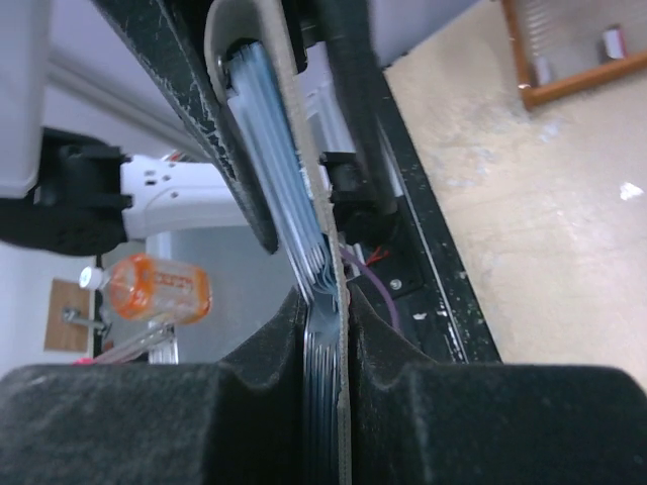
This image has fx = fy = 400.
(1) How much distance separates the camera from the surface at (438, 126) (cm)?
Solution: 53.9 cm.
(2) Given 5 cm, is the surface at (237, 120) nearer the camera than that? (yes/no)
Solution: no
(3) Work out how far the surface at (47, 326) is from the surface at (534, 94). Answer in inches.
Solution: approx 108.8 in
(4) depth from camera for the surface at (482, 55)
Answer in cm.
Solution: Roughly 52.4 cm from the viewpoint.
